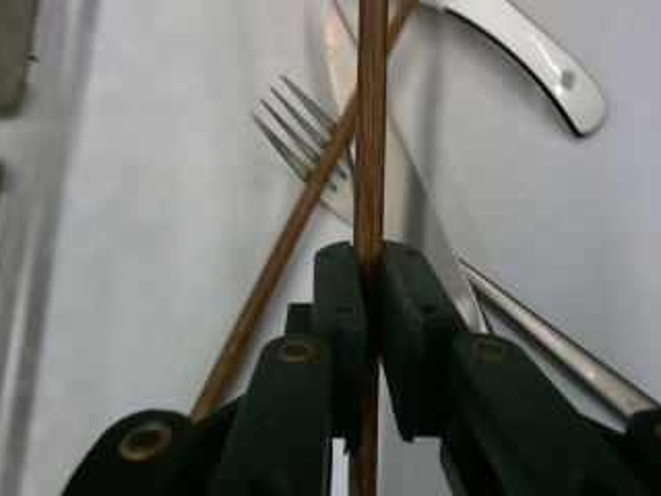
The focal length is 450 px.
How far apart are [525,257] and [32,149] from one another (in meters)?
0.19

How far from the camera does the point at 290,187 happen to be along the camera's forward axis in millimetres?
164

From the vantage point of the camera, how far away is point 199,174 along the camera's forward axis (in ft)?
0.54

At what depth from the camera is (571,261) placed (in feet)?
0.51

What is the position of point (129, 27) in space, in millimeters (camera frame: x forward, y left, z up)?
(174, 79, 87)

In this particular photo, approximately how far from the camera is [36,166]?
0.17 m

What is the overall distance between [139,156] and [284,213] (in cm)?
6.0

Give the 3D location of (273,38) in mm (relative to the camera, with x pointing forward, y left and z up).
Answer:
(172, 22, 81)

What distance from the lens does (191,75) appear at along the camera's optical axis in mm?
171

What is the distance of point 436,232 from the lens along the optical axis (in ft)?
0.50

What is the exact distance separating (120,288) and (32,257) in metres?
0.04

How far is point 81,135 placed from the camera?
169mm

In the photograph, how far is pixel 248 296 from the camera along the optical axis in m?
0.16

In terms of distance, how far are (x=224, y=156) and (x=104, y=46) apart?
0.07 m

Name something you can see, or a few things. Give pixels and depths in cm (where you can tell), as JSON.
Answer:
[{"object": "fork", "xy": [304, 129], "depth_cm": 16.6}, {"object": "brown chopstick", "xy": [366, 125]}]
